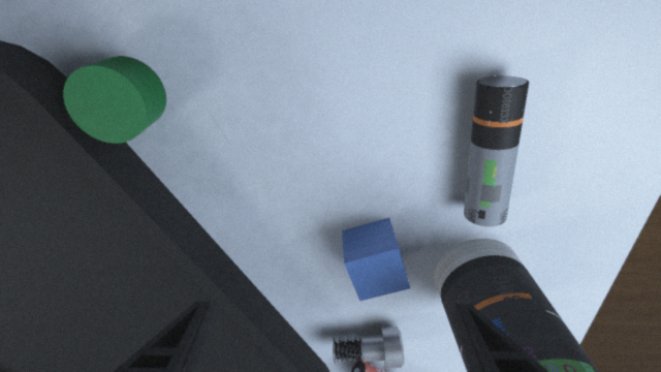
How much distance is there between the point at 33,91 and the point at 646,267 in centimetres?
185.3

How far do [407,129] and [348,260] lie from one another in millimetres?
72

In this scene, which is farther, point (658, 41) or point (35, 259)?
point (35, 259)

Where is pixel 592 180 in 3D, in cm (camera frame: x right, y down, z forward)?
(13.9, -0.3, 19.5)

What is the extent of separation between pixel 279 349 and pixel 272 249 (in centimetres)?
6.2

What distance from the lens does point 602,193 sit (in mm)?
199

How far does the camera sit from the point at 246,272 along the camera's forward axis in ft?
0.734

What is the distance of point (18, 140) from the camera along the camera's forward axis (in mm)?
178

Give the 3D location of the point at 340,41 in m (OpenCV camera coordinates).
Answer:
(0.004, -0.063, 0.161)

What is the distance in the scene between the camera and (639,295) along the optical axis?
1470mm

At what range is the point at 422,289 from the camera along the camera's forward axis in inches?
9.14

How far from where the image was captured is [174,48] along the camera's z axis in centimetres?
16.2

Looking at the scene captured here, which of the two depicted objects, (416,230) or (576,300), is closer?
(416,230)

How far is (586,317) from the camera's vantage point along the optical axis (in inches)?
9.67

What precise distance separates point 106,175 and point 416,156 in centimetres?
14.6

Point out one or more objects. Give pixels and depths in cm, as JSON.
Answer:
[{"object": "battery", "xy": [494, 148], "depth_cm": 16.4}, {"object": "tray", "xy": [100, 258], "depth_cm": 21.4}, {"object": "bolt", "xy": [373, 348], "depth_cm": 23.3}, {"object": "cylinder", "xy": [115, 98], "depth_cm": 15.0}, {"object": "cube", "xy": [374, 259], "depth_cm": 18.4}]

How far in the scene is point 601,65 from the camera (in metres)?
0.167

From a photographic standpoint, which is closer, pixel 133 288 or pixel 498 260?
pixel 498 260
